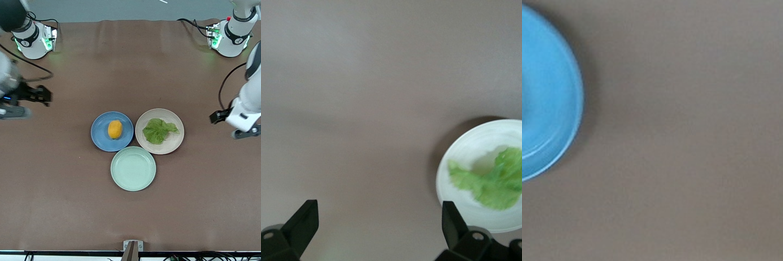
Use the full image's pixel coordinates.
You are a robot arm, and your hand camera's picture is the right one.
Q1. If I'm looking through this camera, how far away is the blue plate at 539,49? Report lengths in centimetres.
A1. I'd estimate 50.5 cm.

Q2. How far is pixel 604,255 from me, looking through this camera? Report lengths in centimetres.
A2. The camera is 59.7 cm from pixel 604,255.

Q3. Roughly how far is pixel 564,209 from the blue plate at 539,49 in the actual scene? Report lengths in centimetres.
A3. Approximately 18.5 cm.

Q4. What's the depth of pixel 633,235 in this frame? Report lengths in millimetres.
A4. About 587 mm.

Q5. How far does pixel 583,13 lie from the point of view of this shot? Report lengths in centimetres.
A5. The depth is 50.2 cm.

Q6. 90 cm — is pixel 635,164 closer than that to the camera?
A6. yes

